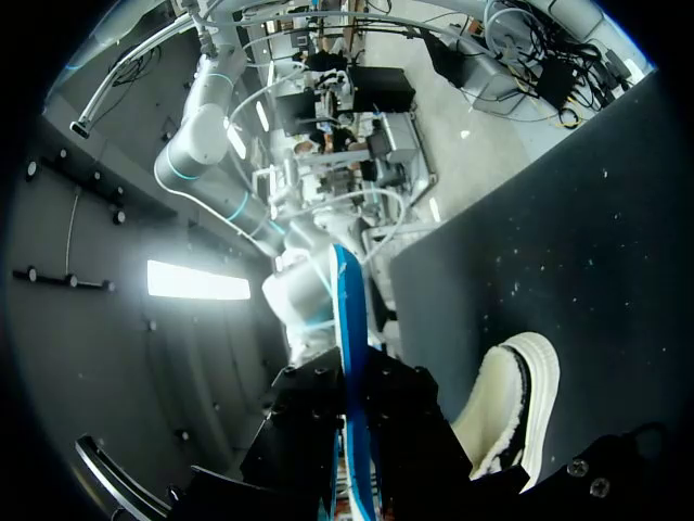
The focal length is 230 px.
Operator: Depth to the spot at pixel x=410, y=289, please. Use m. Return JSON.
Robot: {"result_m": 0.560}
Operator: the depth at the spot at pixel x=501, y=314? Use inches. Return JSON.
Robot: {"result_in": 8.7}
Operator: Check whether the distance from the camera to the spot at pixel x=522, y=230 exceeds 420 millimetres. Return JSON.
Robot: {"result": false}
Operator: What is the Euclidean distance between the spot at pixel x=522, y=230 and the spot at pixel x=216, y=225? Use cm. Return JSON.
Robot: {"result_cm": 383.6}
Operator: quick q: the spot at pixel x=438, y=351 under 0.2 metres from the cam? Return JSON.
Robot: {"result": false}
